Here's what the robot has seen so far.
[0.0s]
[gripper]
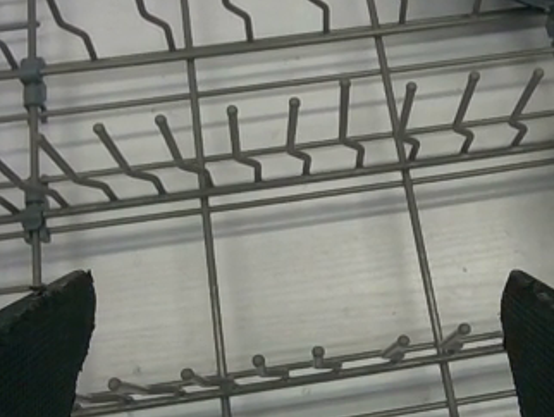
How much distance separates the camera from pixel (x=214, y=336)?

~0.364 m

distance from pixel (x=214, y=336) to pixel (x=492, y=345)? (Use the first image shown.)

~0.148 m

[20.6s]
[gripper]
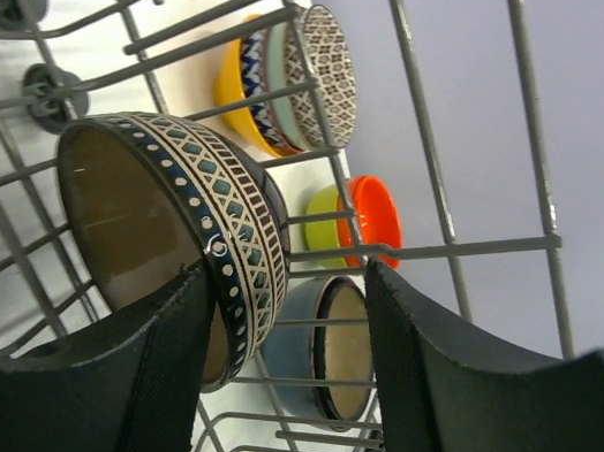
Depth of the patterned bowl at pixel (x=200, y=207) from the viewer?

~0.142 m

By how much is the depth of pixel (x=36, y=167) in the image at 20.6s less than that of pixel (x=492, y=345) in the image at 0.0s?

0.134 m

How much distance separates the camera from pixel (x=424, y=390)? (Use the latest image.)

~0.077 m

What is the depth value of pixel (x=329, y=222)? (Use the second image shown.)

~0.482 m

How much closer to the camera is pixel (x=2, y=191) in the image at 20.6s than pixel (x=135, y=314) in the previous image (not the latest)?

0.146 m

